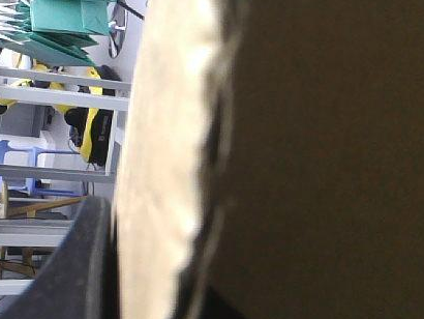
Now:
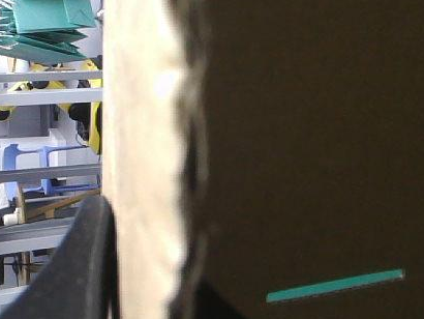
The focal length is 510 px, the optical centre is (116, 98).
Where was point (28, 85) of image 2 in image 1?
[29, 83]
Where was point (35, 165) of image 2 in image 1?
[23, 163]
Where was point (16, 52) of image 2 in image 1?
[26, 48]
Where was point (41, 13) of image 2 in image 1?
[58, 14]
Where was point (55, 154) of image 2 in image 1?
[43, 156]
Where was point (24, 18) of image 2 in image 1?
[40, 16]
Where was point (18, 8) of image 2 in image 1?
[36, 6]
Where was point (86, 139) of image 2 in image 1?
[78, 145]
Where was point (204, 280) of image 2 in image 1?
moved
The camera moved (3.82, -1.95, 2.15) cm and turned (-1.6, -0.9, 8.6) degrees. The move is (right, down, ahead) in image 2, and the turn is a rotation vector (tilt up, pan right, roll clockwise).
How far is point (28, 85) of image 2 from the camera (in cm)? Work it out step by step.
In image 1: (29, 83)
Lens distortion: small
Corrected for the turn = (29, 83) rotated by (1.6, 0.9, -8.6) degrees = (35, 81)
Shift in x = 35 - 28 = 7 px, too small to triangulate
Estimated depth ≈ 306.8 cm
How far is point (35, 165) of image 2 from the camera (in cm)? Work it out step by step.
In image 1: (23, 163)
Lens distortion: small
Corrected for the turn = (23, 163) rotated by (1.6, 0.9, -8.6) degrees = (41, 161)
Shift in x = 41 - 35 = 6 px, too small to triangulate
Estimated depth ≈ 361.9 cm
